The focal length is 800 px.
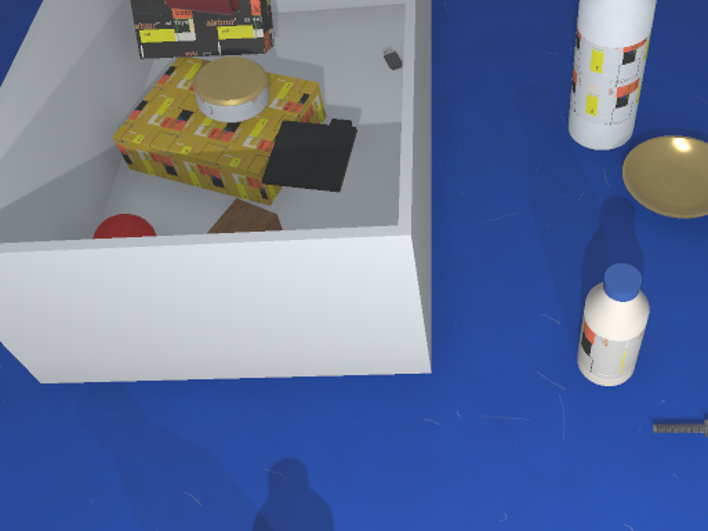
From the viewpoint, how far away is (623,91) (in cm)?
84.1

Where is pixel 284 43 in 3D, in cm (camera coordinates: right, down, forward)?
(-9.6, -31.0, 110.8)

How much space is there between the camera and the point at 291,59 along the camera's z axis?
108.5 centimetres

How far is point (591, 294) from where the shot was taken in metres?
0.681

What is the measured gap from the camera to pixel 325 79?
1051mm

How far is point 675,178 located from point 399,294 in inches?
15.58

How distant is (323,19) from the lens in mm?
1127

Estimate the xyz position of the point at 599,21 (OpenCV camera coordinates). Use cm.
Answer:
(24.6, -24.4, 77.6)

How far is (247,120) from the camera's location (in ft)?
3.078

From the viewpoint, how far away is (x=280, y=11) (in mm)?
1150

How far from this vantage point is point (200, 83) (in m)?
0.922

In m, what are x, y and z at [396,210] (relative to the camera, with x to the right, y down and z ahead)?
(0.049, -0.063, 0.901)

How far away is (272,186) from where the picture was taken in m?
0.924
